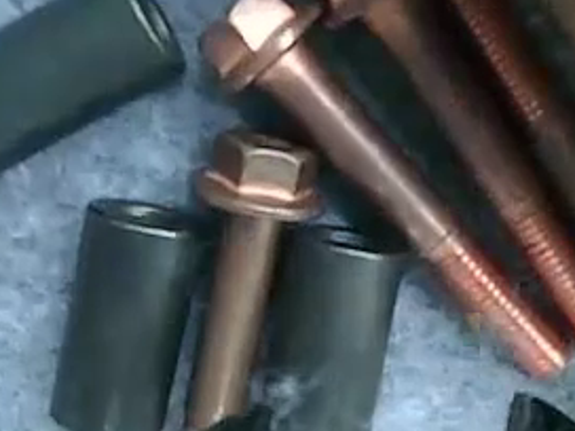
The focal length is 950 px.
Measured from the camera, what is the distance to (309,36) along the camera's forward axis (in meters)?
0.146

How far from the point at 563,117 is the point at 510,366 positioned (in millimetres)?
42

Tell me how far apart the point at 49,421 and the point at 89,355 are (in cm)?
2.4

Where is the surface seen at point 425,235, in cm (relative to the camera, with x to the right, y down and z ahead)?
(2.1, 0.3, 14.1)

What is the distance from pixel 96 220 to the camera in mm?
140

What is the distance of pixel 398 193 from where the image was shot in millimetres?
139

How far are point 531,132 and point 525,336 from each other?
32mm

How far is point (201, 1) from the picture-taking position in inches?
5.74

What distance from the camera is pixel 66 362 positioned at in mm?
144

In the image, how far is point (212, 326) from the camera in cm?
14.4

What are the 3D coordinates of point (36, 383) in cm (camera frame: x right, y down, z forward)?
(-4.0, 2.7, 15.8)

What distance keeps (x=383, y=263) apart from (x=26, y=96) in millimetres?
55

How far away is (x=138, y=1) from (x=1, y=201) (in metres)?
0.042

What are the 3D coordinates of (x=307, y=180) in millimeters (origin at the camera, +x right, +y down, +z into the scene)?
(3, -5, 139)

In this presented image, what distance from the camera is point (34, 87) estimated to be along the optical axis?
0.135 m

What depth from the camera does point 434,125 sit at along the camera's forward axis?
0.474 ft

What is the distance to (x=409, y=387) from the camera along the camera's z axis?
0.154 m

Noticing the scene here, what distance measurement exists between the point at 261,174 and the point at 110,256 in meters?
0.025
